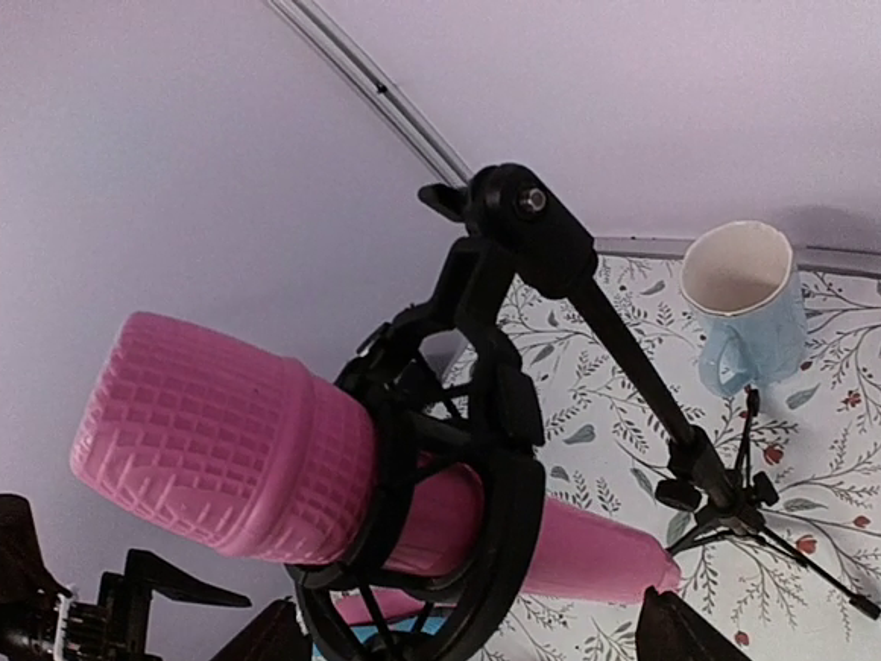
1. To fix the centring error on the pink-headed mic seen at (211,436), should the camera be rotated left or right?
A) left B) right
A) left
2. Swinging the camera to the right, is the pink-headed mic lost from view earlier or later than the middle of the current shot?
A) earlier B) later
A) earlier
